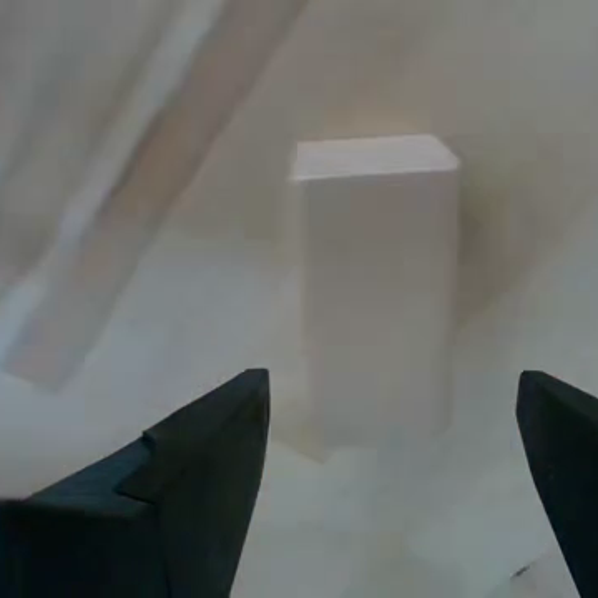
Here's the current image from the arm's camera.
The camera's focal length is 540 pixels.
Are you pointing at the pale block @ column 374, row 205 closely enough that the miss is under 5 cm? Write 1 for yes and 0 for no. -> 1
